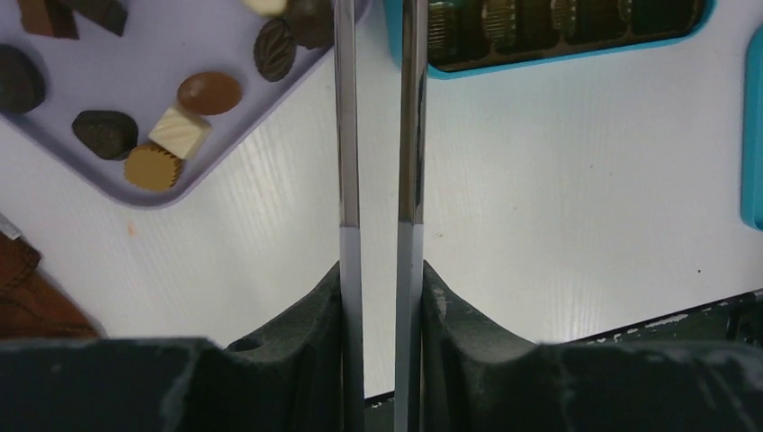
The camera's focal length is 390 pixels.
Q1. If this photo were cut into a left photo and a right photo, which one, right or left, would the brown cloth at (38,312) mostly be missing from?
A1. right

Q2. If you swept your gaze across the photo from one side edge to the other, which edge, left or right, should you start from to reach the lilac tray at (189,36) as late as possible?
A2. right

